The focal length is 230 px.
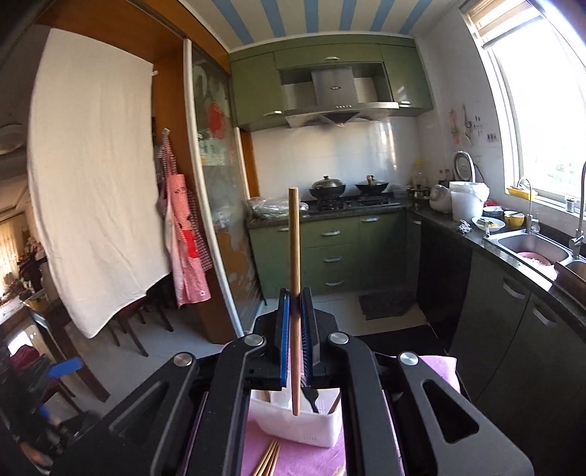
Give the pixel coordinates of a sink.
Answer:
[527,245]

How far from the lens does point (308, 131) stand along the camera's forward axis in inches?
79.34

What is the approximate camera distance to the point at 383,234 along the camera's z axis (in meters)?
1.685

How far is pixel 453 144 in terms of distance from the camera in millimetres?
1388

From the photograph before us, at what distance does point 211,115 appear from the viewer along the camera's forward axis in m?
1.307

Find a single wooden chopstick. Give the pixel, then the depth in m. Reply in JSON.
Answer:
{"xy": [294, 293], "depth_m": 0.128}

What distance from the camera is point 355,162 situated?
2.050 meters

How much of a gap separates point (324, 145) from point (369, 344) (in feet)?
5.823

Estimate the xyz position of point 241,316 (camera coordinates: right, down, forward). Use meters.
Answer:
(-0.350, 0.534, 1.518)

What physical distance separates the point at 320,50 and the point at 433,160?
4.703ft

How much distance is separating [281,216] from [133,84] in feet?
4.886

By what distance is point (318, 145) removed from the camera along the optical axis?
204.3 centimetres

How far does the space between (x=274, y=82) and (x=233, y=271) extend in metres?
1.558

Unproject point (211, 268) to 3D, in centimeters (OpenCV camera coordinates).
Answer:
(-47.2, 15.8, 128.9)

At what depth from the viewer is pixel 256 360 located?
0.073 meters

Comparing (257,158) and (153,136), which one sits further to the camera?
(257,158)

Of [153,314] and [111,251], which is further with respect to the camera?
[153,314]

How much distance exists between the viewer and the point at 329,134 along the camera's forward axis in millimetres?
2004
